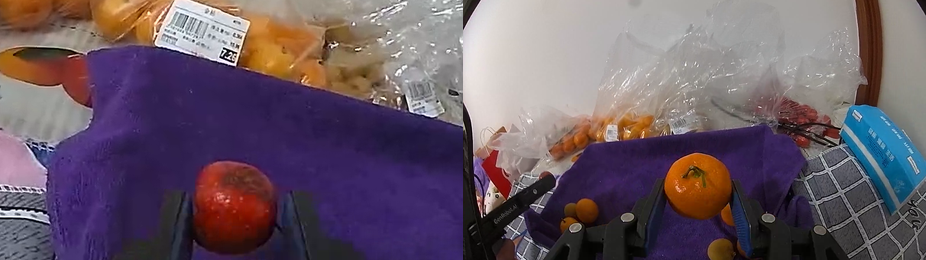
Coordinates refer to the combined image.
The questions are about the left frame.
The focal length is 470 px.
between the small red fruit seen at <236, 207> and the purple towel seen at <395, 165> which is further from camera The purple towel, by depth.
Let's figure out how wide the small red fruit seen at <236, 207> is. I'd put it at 0.020 m.
